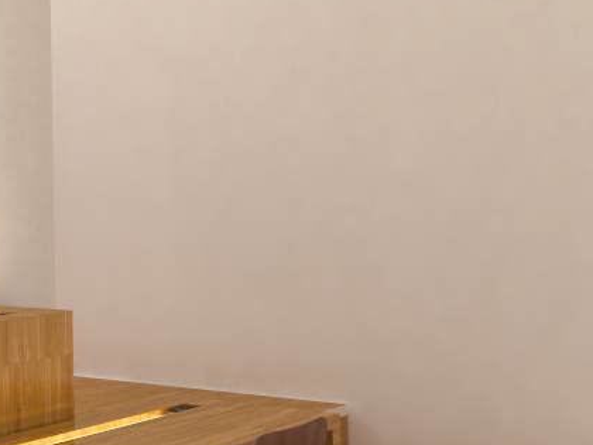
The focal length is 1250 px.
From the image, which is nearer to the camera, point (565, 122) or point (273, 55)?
point (565, 122)

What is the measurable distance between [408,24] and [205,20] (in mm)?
1192

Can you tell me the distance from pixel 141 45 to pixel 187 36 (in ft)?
1.03

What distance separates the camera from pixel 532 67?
5.34 meters

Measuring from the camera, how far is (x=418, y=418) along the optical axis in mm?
5740

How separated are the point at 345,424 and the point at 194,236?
125 centimetres

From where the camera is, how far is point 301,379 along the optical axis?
6099mm

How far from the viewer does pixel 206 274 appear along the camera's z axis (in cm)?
640

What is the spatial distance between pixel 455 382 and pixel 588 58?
1.53 m

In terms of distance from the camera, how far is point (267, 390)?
6.21m

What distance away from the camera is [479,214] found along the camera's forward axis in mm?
5517

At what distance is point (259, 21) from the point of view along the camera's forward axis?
615cm

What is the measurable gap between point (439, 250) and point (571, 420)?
909mm

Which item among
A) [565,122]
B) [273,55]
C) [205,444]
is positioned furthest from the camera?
[273,55]

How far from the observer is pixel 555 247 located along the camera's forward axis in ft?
17.5

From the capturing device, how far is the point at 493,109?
5454 millimetres

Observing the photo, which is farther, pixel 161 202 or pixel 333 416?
pixel 161 202

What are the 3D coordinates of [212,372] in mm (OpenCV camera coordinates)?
(-427, 753, 6407)

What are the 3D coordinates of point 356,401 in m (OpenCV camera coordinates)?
(0.28, 0.83, 5.92)

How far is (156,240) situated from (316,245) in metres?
1.02

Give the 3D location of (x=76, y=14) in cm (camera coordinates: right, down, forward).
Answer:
(-122, -115, 686)

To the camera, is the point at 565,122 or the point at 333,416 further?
the point at 565,122

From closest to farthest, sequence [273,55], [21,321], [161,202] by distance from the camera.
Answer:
[21,321]
[273,55]
[161,202]
